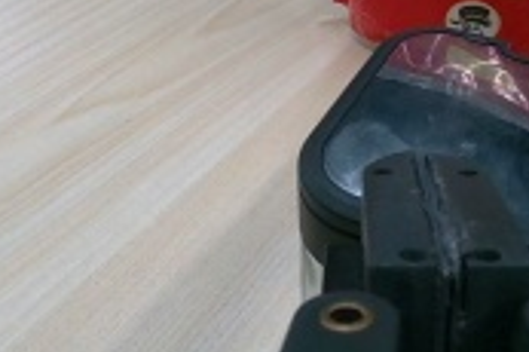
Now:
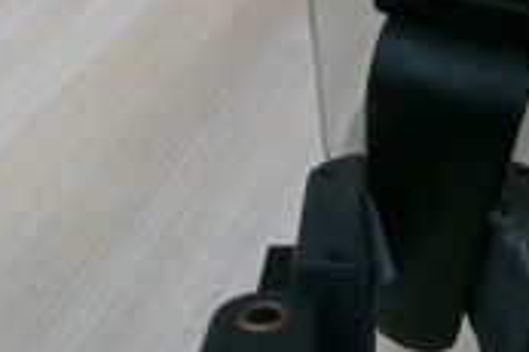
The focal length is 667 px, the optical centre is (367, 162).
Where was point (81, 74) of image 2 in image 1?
[118, 255]
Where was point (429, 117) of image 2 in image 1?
moved
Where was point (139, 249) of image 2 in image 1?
out of view
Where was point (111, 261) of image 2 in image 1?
out of view
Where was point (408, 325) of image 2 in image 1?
on the gripper
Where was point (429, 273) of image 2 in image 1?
on the gripper
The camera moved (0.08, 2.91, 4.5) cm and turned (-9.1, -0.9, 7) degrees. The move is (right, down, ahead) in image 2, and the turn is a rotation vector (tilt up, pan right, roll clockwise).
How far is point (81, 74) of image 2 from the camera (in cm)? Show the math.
Same point in image 1: (118, 255)
Lens distortion: small
Without the rotation = (118, 255) rotated by (9.1, 0.9, -7) degrees = (139, 177)
Shift in y = 177 − 74 = 103 px
Pixels from centre = 177 − 162 = 15 px
Depth = (focal length × move down − pixels from centre × move ahead) / shift = (667 × 2.91 − 15 × 4.5) / 103 = (1940.97 − 67.5) / 103 = 1873.47 / 103 = 18.2 cm
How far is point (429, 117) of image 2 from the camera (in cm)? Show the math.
Same point in image 1: it moved, so can't triangulate
Estimated depth ≈ 6.7 cm
